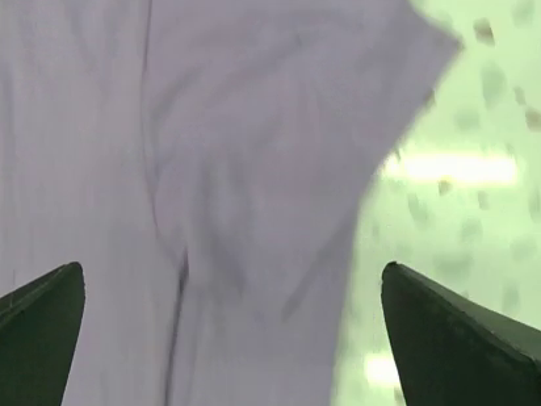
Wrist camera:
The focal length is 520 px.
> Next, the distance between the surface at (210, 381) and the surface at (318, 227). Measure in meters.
0.117
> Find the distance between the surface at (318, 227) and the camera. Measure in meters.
0.309
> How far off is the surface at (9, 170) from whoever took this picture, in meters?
0.325
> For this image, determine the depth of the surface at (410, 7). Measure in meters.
0.299
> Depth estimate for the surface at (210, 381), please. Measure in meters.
0.317
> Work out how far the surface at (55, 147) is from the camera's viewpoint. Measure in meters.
0.322
